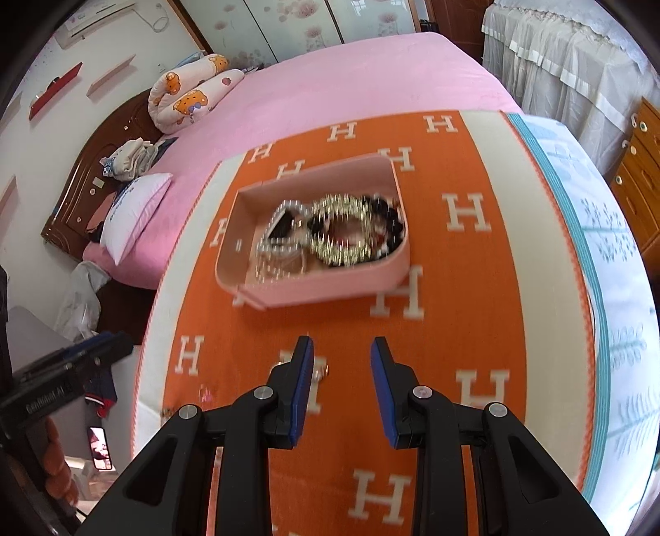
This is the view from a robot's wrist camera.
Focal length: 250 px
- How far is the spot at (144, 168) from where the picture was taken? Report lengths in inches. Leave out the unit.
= 40.8
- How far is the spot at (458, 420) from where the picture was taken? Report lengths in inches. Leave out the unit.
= 2.7
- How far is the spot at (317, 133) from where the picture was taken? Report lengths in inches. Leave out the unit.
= 14.0
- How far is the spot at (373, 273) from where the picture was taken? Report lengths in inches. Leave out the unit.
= 7.1
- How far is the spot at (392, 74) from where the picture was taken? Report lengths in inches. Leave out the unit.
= 26.4
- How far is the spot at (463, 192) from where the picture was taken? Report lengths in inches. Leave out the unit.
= 9.0
